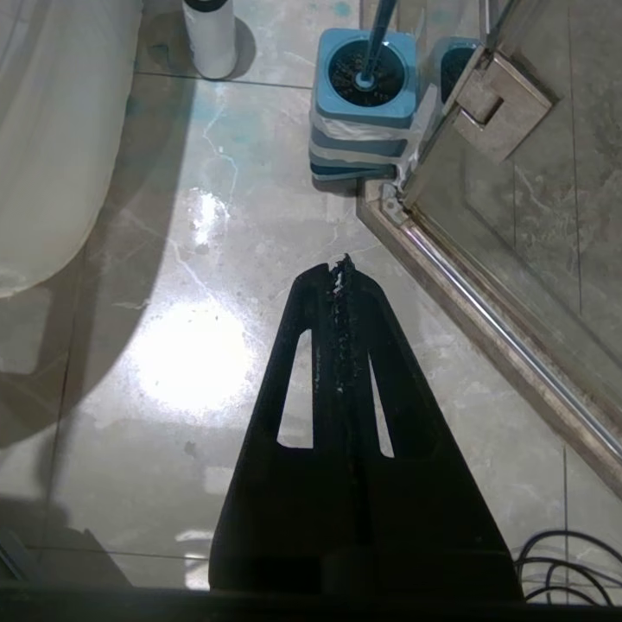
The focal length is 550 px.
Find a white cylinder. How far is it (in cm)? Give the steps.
Pixel: (218, 33)
Edges: (189, 41), (235, 34)
Span in the image = sqrt((235 - 189)**2 + (41 - 34)**2) = 47 px
Physical span ~ 5.5 cm
Depth = focal length * physical span / span in the image = 550 * 5.5 / 47 = 64.4 cm
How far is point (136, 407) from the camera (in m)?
0.623
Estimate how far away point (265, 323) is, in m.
0.642
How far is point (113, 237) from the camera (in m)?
0.671
